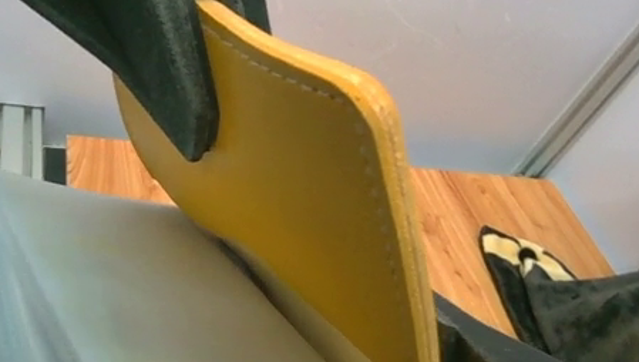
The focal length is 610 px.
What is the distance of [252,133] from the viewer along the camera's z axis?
90 millimetres

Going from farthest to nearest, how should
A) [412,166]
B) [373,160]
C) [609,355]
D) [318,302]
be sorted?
[412,166] > [609,355] > [318,302] > [373,160]

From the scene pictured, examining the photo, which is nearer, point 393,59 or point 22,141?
point 22,141

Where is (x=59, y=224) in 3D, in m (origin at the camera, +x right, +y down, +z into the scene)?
(-0.046, 0.008, 0.103)

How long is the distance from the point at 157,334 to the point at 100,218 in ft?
0.124

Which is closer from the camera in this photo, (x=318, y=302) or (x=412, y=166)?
(x=318, y=302)

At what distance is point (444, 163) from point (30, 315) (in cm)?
86.8

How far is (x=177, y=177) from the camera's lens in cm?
11.8

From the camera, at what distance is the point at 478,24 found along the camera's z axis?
75.1 cm

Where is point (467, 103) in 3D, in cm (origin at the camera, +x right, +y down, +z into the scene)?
(19.4, -10.2, 84.3)

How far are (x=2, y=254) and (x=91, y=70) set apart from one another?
1.944 feet

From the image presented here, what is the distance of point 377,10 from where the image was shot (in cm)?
69.2

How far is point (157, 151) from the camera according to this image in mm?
124

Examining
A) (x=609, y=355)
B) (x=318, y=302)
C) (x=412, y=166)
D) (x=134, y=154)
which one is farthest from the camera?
(x=412, y=166)

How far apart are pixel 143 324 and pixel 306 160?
0.105 feet

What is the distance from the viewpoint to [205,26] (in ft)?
0.308

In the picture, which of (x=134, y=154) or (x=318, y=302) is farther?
(x=134, y=154)

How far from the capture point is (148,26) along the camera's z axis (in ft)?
0.315

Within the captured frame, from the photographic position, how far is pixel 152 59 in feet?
0.327

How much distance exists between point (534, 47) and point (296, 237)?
78.5cm

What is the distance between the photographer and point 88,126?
2.242 feet

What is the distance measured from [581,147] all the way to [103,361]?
0.941 meters

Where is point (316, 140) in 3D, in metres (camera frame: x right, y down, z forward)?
(-0.001, -0.005, 0.075)
